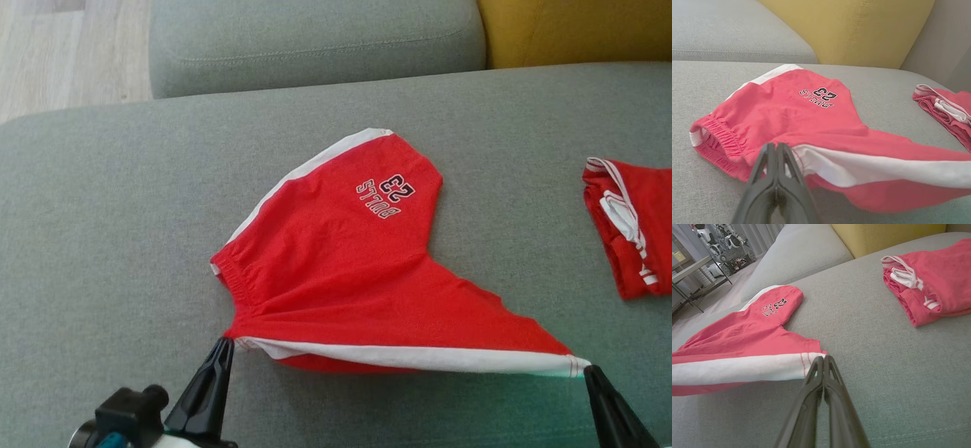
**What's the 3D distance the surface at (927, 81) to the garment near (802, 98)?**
19.6in

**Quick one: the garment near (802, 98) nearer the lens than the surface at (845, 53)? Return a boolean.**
true

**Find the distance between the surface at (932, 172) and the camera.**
6.2in

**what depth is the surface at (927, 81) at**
28.7in

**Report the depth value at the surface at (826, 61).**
32.5in

